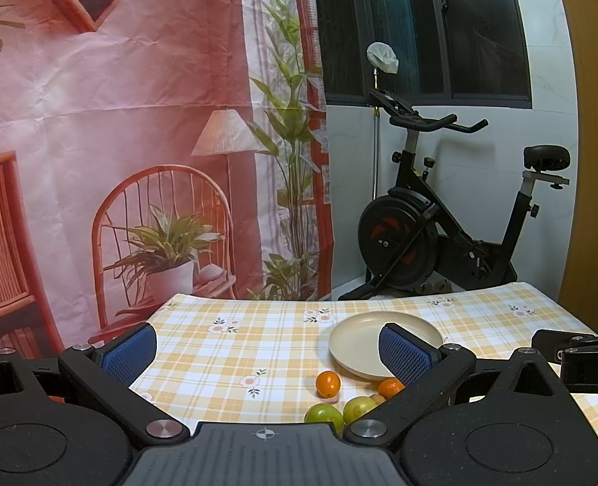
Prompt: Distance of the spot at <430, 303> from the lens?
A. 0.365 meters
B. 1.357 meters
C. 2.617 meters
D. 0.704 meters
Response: D

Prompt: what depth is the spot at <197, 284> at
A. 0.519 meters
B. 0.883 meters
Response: B

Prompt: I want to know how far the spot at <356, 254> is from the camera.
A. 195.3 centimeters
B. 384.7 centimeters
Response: A

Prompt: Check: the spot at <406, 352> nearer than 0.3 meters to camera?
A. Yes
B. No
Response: A

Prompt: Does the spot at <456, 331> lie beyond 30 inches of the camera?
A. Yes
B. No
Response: B

